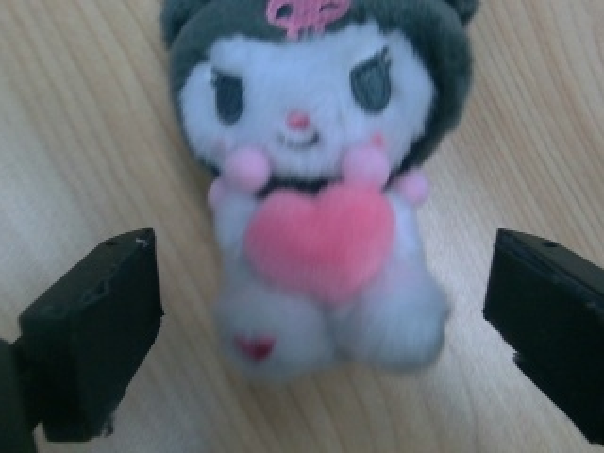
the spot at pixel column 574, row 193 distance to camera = 0.14 m
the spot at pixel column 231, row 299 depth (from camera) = 0.09 m
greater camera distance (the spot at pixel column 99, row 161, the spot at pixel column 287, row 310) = the spot at pixel column 99, row 161
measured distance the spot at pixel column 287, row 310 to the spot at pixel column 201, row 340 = 0.05 m
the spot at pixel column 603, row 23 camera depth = 0.14 m
